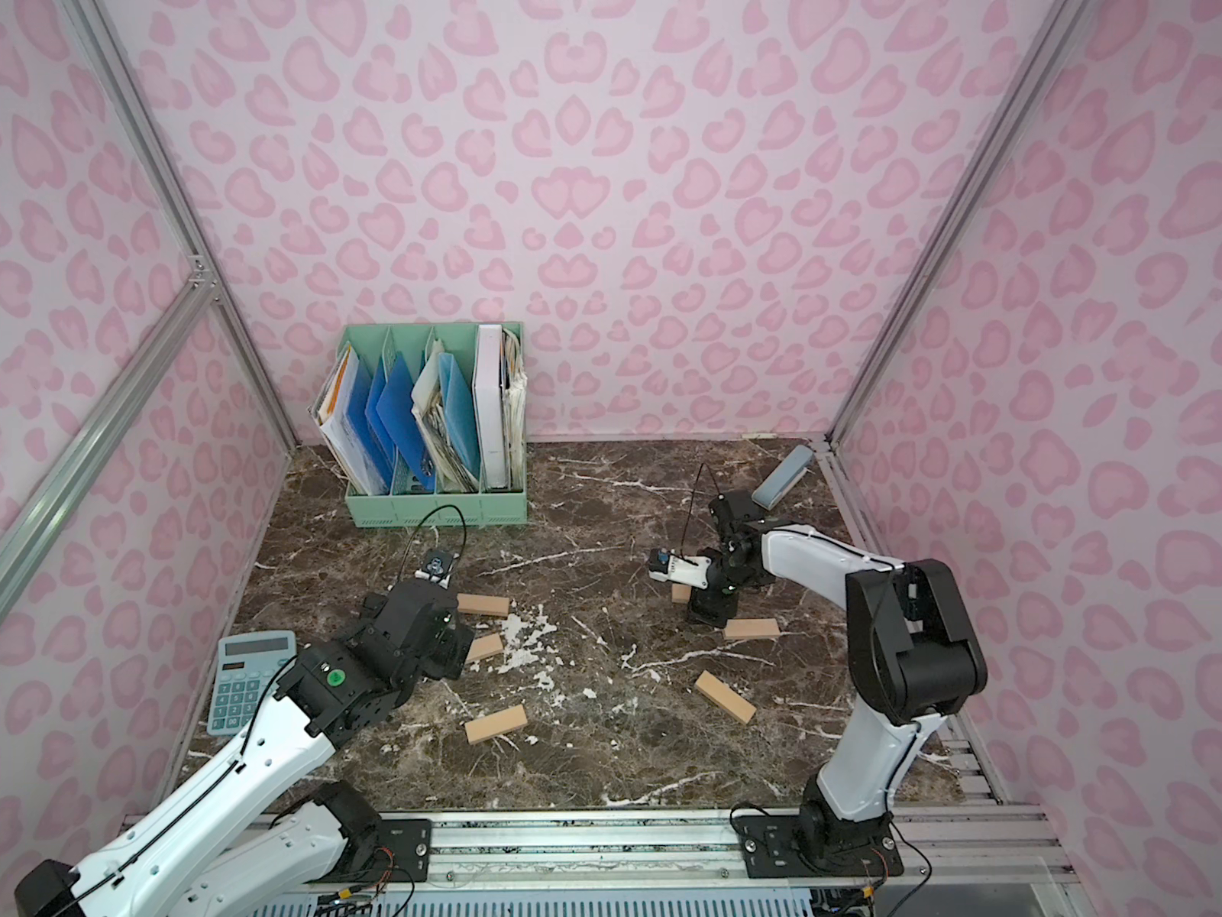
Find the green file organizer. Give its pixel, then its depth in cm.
(418, 424), 97.2 cm
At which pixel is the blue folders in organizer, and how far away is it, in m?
(387, 422), 1.008 m
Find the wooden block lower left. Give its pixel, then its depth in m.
(512, 719), 0.858 m
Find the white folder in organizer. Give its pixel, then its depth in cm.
(489, 400), 96.1 cm
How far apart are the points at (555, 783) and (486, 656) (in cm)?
21.5
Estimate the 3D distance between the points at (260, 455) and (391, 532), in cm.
33.5
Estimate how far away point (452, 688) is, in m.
0.89
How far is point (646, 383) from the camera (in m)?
1.18
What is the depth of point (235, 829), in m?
0.45
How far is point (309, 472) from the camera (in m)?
1.19
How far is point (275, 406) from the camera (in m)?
1.17
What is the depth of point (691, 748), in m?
0.84
